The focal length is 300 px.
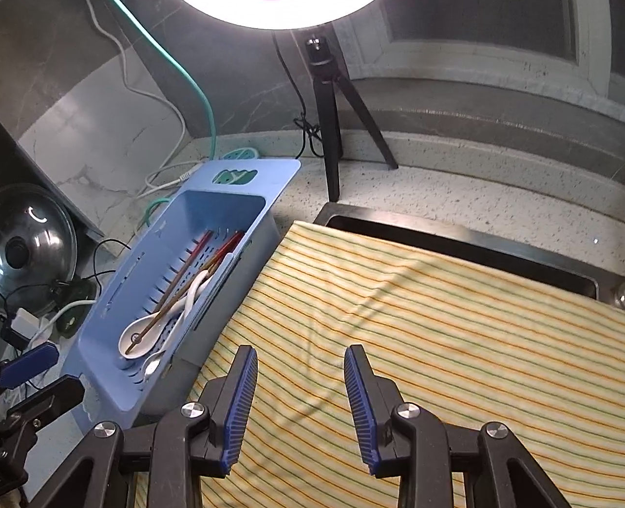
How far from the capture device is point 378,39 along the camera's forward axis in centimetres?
37.5

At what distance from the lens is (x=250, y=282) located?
0.311 meters

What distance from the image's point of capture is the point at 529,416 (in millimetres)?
149

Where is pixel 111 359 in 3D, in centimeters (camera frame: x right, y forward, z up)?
(-26.2, 31.2, -13.4)

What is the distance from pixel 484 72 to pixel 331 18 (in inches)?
9.95

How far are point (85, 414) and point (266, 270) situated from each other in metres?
0.257

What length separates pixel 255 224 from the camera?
0.947 ft

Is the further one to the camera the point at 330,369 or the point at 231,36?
the point at 231,36

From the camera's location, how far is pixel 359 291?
0.863 feet

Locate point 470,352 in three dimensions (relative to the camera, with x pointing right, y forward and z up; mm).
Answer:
(121, 197, -72)

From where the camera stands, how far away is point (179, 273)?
15.20 inches

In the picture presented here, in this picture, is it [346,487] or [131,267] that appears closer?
[346,487]

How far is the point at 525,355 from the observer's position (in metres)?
0.177

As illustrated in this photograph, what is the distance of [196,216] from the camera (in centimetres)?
41.2

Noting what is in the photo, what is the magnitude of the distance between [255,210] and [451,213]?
229 mm

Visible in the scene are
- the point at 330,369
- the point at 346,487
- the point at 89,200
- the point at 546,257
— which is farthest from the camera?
the point at 89,200

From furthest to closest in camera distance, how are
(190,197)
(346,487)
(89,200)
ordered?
(89,200)
(190,197)
(346,487)

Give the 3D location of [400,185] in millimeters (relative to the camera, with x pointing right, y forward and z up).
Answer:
(116, 381, 92)

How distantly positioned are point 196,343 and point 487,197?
1.204 ft

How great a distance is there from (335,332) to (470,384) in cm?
11.9

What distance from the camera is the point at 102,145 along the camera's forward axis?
0.442 meters

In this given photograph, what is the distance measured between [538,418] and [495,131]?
0.305 metres

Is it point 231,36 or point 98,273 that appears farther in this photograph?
point 98,273
